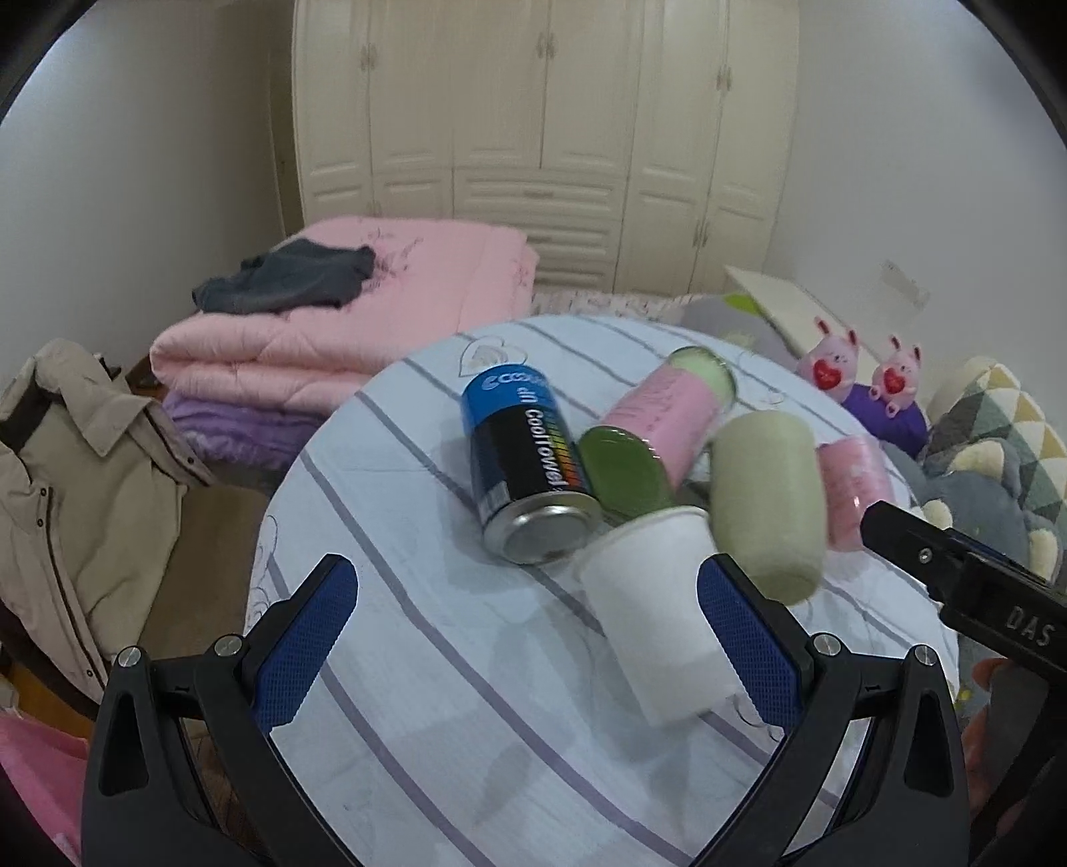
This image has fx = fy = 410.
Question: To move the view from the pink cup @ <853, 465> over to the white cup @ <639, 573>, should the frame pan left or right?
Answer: Left

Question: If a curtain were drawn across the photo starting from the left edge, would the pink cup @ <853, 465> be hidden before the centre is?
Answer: No

